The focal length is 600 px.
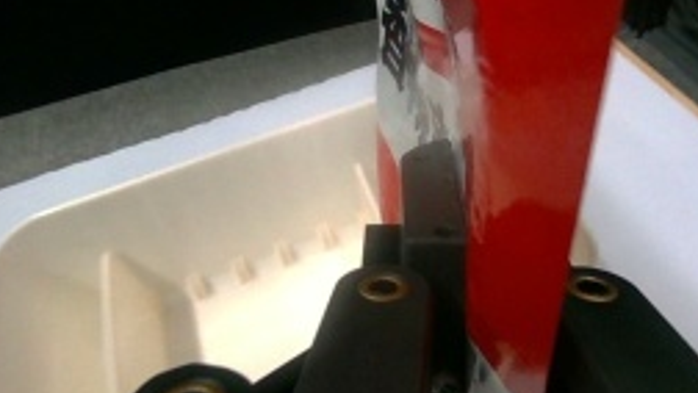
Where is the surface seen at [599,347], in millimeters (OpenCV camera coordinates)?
(26, 16, 62)

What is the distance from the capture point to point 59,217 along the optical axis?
0.28 metres

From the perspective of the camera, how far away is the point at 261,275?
348mm

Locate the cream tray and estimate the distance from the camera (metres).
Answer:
(153, 250), 0.316 metres

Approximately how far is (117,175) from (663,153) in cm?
35.9

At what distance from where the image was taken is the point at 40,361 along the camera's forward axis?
0.27 m

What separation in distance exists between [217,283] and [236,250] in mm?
24

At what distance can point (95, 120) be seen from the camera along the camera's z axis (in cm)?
146.7

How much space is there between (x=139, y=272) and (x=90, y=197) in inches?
2.16

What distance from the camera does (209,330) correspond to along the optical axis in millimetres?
334

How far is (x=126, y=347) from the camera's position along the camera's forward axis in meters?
0.28

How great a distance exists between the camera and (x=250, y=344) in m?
0.33

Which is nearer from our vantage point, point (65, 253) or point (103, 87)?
point (65, 253)

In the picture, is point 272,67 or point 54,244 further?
point 272,67

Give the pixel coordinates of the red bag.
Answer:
(511, 56)

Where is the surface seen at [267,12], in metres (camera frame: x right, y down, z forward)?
(-0.172, -0.395, 1.284)

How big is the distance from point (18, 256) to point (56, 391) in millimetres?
62

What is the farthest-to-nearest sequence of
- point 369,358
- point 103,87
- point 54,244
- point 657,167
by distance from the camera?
point 103,87
point 657,167
point 54,244
point 369,358

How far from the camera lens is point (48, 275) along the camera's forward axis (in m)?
0.30
